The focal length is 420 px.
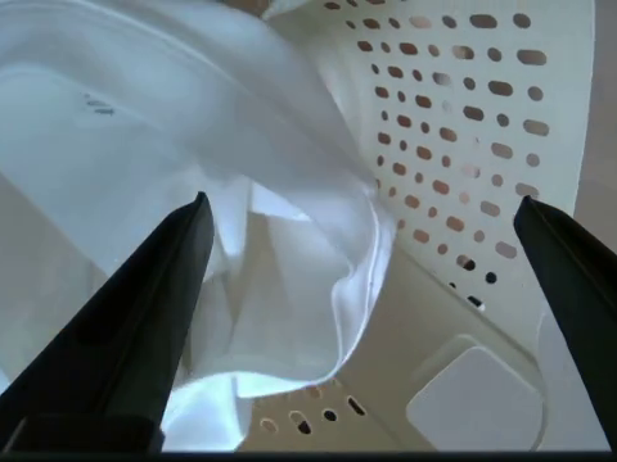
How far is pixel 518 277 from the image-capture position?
439mm

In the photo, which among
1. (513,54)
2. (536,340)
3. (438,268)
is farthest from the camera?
(438,268)

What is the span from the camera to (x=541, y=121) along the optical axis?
37.6 centimetres

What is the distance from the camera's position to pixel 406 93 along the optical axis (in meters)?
0.493

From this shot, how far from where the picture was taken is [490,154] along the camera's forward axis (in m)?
0.441

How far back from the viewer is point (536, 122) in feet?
1.251

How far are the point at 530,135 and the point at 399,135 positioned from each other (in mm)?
177

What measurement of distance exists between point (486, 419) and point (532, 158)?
263 millimetres

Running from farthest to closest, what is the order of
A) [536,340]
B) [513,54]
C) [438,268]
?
[438,268] → [536,340] → [513,54]

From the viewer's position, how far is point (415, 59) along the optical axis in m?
0.444

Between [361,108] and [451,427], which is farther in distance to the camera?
[361,108]

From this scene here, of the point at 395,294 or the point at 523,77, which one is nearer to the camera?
the point at 523,77

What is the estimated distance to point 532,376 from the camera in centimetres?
40.9

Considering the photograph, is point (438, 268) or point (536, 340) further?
point (438, 268)

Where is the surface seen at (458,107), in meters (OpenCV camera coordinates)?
(0.164, -0.136, 0.443)

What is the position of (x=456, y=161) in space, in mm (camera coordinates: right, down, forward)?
(175, -83, 479)

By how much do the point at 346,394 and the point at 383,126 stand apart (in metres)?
0.343

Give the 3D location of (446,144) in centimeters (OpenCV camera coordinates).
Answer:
(16.4, -10.3, 48.2)

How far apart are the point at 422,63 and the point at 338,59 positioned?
0.128 metres

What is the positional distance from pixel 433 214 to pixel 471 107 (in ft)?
0.458

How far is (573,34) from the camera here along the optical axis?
0.981 ft

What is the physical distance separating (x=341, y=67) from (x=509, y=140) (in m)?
0.238

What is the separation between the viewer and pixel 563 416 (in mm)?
368
